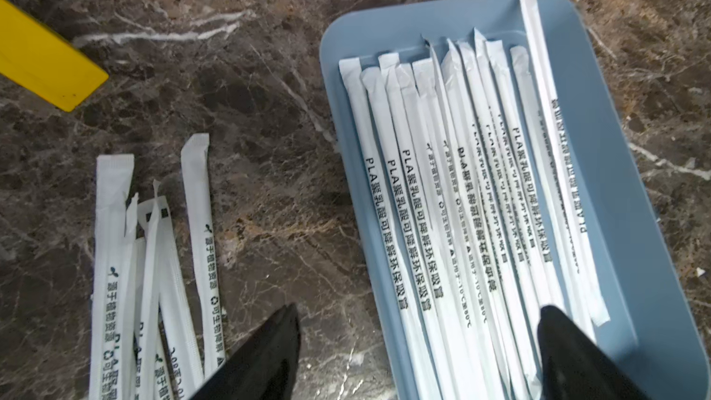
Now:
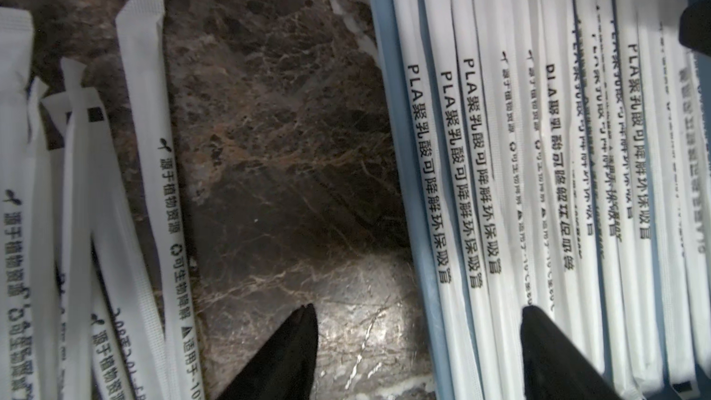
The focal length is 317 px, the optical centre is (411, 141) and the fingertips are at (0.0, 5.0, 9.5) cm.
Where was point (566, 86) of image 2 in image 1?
[473, 160]
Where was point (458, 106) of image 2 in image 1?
[401, 181]
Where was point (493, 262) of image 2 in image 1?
[437, 289]
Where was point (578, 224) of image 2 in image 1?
[495, 255]
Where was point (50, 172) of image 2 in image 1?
[136, 253]
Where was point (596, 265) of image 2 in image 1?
[515, 283]
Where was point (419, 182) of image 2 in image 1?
[380, 236]
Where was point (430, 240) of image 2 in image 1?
[391, 277]
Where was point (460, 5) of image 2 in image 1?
[398, 117]
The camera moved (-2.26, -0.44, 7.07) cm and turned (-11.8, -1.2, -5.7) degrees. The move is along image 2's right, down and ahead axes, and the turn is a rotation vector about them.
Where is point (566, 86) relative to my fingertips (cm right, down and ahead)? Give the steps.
Match in image 1: (473, 160)
Lens distortion: small
With the camera's turn undone = (473, 160) rotated by (11.8, 1.2, 5.7) degrees = (481, 101)
Disparity in x = 481 − 566 = -85 px
Pixels from centre = 481 − 411 = 70 px
Depth = (focal length × move right − pixels from centre × move ahead) / disparity = (317 × (-2.26) − 70 × 7.07) / (-85) = (-716.42 − 494.9) / (-85) = -1211.32 / (-85) = 14.3 cm
Right of the camera ≈ 7.0 cm
Down from the camera ≈ -2.3 cm
Offset = (right, down, depth) − fingertips = (7.0, -2.3, 14.3) − (0.0, 5.0, 9.5) = (7.0, -7.3, 4.8) cm
Would the fingertips close on that exact spot? no
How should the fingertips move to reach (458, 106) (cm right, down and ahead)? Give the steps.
Match in image 1: (401, 181)
Lens distortion: small
With the camera's turn undone = (401, 181) rotated by (11.8, 1.2, 5.7) degrees = (407, 115)
Disparity in x = 407 − 458 = -51 px
Pixels from centre = 407 − 411 = -4 px
Depth = (focal length × move right − pixels from centre × move ahead) / disparity = (317 × (-2.26) − (-4) × 7.07) / (-51) = (-716.42 − (-28.28)) / (-51) = -688.14 / (-51) = 13.5 cm
Right of the camera = (x − centre x) × depth / focal length = (458 − 411) × 13.5 / 317 = 2.0 cm
Down from the camera = (y − centre y) × depth / focal length = (106 − 141) × 13.5 / 317 = -1.5 cm
Offset = (right, down, depth) − fingertips = (2.0, -1.5, 13.5) − (0.0, 5.0, 9.5) = (2.0, -6.5, 4.0) cm
Would the fingertips close on that exact spot? no
